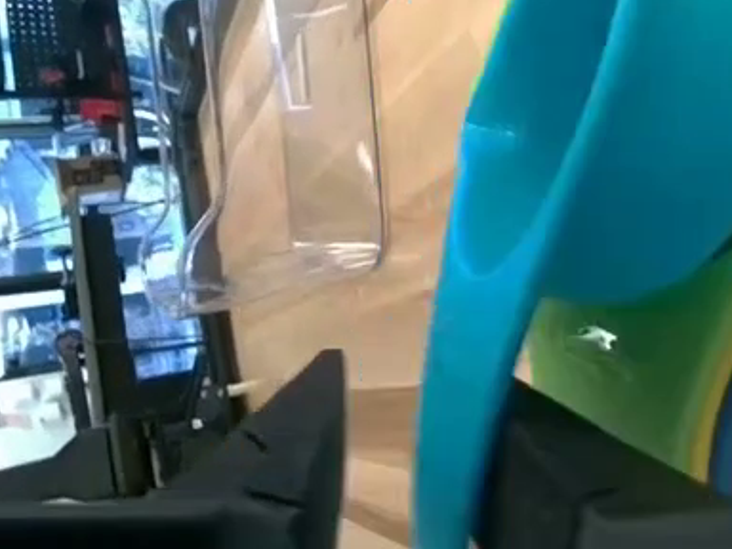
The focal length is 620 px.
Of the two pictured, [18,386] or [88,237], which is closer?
[88,237]

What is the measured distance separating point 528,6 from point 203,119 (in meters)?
0.614

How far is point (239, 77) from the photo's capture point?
0.527m

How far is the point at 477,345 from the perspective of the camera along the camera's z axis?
89mm

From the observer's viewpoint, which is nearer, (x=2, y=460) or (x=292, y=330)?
(x=292, y=330)

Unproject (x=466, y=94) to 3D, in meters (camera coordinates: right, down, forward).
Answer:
(0.039, -0.071, 0.243)

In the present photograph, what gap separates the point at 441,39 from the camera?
9.97 inches

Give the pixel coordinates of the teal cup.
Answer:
(618, 134)

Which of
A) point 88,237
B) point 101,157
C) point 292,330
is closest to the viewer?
point 292,330

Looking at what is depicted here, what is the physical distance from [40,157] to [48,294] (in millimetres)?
2200

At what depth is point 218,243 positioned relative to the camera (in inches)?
27.16

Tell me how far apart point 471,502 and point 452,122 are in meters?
0.192

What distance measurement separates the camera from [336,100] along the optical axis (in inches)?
13.91

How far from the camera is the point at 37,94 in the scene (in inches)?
82.28

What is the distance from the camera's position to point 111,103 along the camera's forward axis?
7.471ft

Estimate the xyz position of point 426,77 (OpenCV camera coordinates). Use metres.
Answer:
(0.026, -0.085, 0.267)

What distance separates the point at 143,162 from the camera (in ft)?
8.561

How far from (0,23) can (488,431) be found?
8.144 feet
